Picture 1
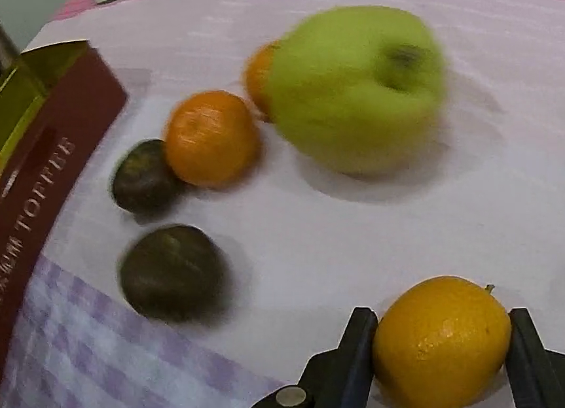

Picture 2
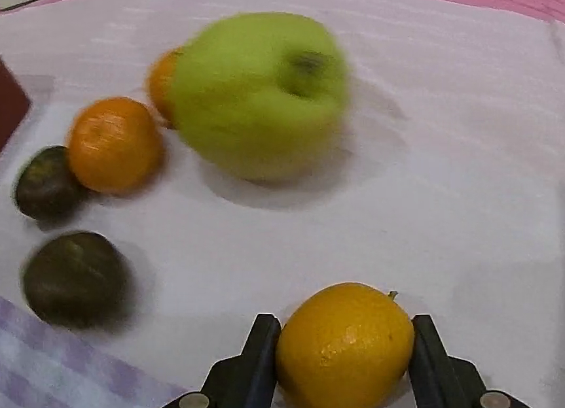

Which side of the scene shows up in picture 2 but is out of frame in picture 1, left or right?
right
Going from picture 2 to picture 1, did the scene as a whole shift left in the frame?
no
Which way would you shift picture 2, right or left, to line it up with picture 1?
right
